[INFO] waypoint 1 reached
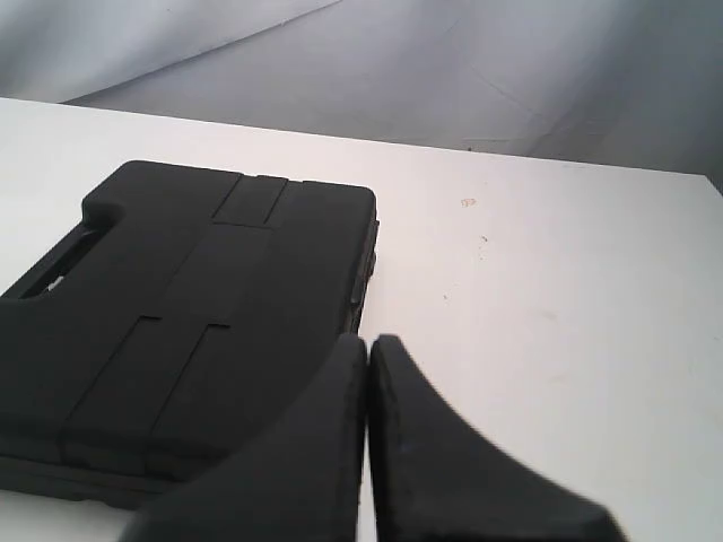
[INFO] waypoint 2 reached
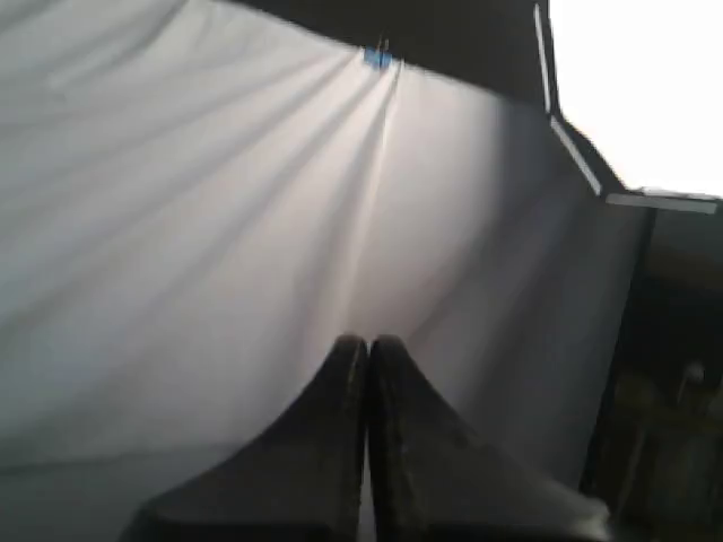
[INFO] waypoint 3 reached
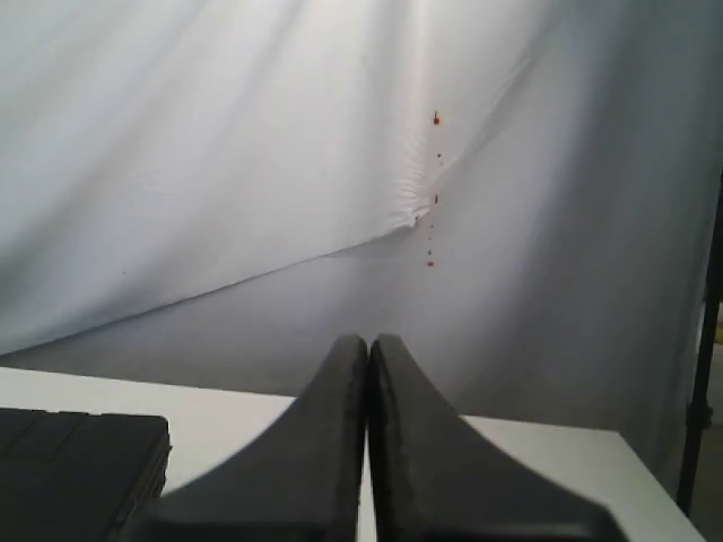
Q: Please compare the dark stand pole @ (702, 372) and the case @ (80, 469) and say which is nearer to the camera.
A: the case
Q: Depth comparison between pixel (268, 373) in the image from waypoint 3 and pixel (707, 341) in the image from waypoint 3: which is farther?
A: pixel (268, 373) in the image from waypoint 3
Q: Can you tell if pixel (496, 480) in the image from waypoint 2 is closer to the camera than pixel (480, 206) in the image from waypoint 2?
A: yep
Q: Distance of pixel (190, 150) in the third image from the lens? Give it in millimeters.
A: 971 millimeters
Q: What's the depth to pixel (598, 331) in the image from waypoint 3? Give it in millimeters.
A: 1012 millimeters
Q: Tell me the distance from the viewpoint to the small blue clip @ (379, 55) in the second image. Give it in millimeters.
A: 994 millimeters
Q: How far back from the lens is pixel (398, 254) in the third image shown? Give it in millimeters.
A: 1002 millimeters
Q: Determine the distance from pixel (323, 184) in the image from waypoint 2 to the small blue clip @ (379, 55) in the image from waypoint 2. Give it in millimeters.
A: 249 millimeters
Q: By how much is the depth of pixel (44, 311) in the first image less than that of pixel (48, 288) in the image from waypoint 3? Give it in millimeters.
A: 730 millimeters
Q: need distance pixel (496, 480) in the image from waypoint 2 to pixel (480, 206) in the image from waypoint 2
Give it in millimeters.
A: 980 millimeters
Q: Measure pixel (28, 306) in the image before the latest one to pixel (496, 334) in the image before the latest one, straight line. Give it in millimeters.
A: 832 millimeters
